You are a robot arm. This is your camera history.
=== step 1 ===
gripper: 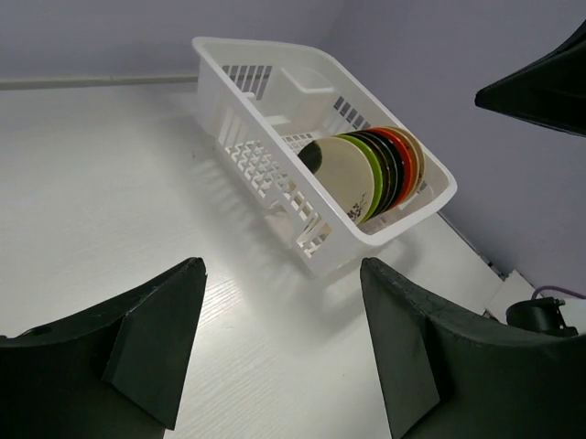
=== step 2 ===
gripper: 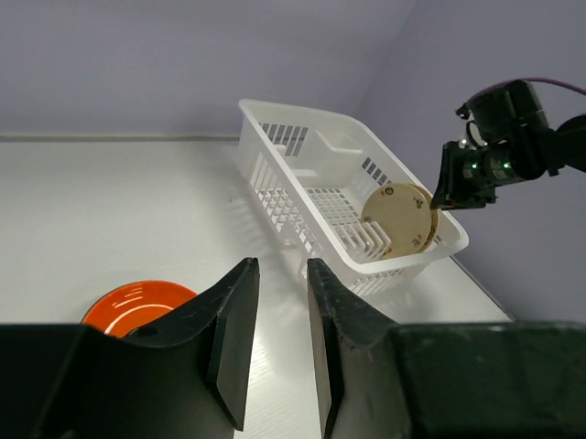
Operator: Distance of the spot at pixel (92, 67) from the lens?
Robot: 63.2 cm
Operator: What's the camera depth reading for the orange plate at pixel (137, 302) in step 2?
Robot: 44.5 cm
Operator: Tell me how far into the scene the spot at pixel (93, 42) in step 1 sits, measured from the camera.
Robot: 61.7 cm
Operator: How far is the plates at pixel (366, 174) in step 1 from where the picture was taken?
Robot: 52.7 cm
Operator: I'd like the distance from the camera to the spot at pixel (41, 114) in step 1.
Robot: 53.5 cm
